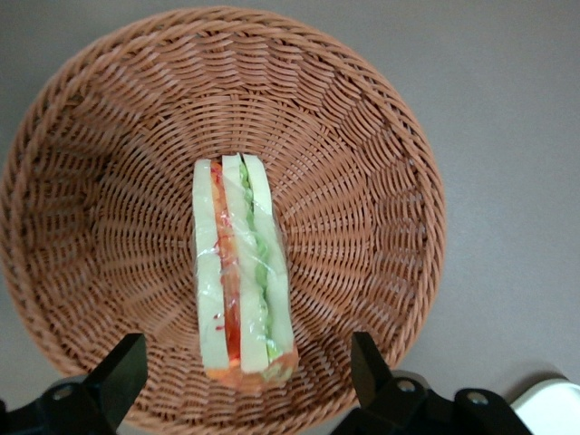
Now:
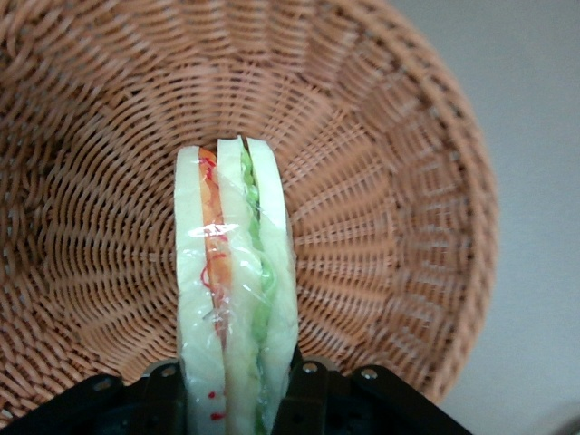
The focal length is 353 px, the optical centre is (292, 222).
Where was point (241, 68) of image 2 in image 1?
[248, 96]
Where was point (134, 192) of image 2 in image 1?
[166, 194]
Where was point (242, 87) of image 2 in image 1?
[249, 111]
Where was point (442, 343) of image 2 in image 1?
[406, 307]
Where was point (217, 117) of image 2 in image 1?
[230, 134]
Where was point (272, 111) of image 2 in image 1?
[272, 129]
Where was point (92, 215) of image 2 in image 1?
[134, 212]
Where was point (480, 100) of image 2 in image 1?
[438, 116]
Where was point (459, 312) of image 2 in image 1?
[418, 282]
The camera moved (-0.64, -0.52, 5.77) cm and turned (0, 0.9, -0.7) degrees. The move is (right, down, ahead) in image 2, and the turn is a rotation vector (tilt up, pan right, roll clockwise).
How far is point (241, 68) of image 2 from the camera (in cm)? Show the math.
Match in image 1: (248, 96)
Lens distortion: small
Without the rotation = (248, 96) rotated by (0, -0.9, 0.7) degrees = (244, 95)
Shift in y = 95 - 68 = 27 px
Pixels from centre = 95 - 222 = -127 px
Depth = (focal length * move down - pixels from centre * move ahead) / shift = (353 * (-0.52) - (-127) * 5.77) / 27 = (-183.56 - (-732.79)) / 27 = 549.23 / 27 = 20.3 cm
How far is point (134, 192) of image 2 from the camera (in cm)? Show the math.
Match in image 1: (166, 194)
Lens distortion: small
Without the rotation = (166, 194) rotated by (0, -0.9, 0.7) degrees = (160, 192)
Shift in x = 160 - 134 = 26 px
Pixels from centre = 160 - 292 = -132 px
Depth = (focal length * move right - pixels from centre * move ahead) / shift = (353 * (-0.64) - (-132) * 5.77) / 26 = (-225.92 - (-761.64)) / 26 = 535.72 / 26 = 20.6 cm
